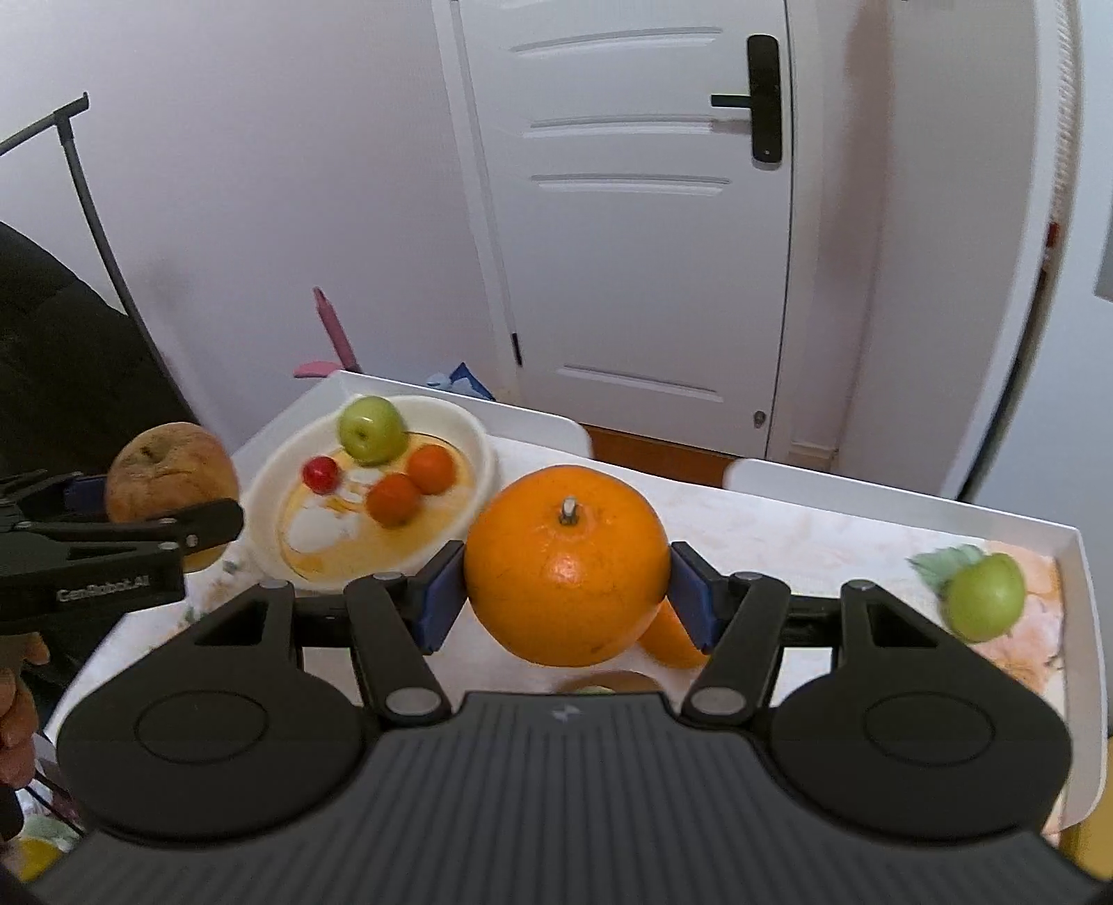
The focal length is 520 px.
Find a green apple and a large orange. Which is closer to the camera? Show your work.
Green apple: pixel (369, 429), depth ≈ 38.1 cm
Large orange: pixel (565, 557), depth ≈ 11.4 cm
Depths: 11.4 < 38.1
Closer to the camera: large orange
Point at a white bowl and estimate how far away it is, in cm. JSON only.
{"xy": [442, 419], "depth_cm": 41.2}
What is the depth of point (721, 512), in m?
0.335
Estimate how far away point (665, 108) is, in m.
0.928
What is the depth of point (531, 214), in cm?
123.9
